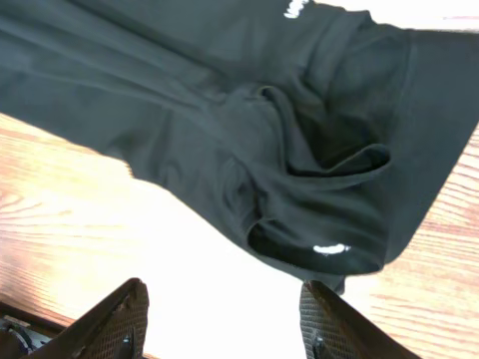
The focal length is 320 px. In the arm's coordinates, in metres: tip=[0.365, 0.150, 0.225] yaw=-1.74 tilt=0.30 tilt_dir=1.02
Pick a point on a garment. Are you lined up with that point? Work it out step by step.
Garment: pixel (295, 115)
Where the gripper would land: (288, 147)
Offset right in the picture ≈ 0.004 m
Offset up in the picture ≈ 0.027 m
Picture right, in the arm's axes = (cos(yaw), sin(yaw)) = (cos(-1.74), sin(-1.74)) = (-0.168, -0.986)
Picture up, in the arm's axes = (-sin(yaw), cos(yaw)) = (0.986, -0.168)
Move = offset right × picture right + offset up × picture up = 0.004 × (-0.168, -0.986) + 0.027 × (0.986, -0.168) = (0.026, -0.008) m
Target = tip + move = (0.365, 0.150) + (0.026, -0.008) = (0.391, 0.142) m
Length of the move = √(0.026² + (-0.008)²) = 0.027 m
Lined up (within 0.02 m)? 0.027 ≥ 0.02, so no
